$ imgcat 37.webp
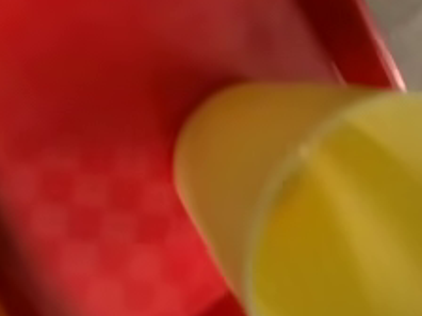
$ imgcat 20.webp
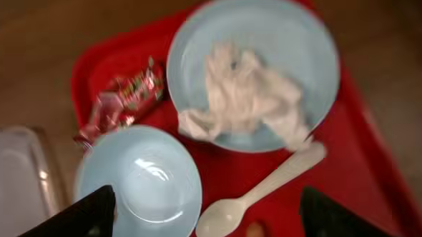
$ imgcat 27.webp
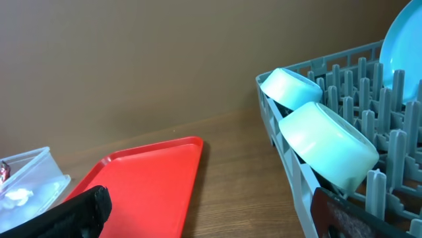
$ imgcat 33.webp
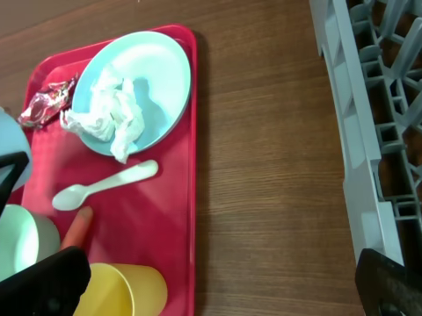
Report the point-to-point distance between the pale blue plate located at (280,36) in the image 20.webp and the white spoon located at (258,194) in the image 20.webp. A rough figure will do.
about 7 inches
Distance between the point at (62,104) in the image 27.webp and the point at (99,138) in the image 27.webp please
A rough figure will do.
about 6 inches
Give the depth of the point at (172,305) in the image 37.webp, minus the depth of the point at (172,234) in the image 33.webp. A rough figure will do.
-4 inches
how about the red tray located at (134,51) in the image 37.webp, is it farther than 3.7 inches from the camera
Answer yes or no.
yes
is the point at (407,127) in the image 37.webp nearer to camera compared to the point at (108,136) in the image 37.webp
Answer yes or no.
yes
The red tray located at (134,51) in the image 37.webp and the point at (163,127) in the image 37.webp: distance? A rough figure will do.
about 1 inch
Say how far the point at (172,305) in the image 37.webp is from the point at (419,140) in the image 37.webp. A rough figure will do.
about 5 inches
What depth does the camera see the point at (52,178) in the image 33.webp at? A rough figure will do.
about 16 inches
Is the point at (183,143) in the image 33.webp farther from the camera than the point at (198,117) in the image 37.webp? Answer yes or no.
yes
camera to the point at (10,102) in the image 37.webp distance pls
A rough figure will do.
about 8 inches
